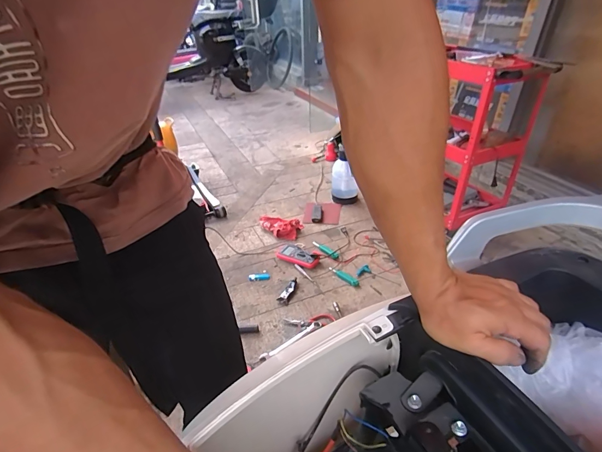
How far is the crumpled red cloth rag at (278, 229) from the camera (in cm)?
172.9
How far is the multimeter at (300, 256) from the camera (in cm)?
154.9
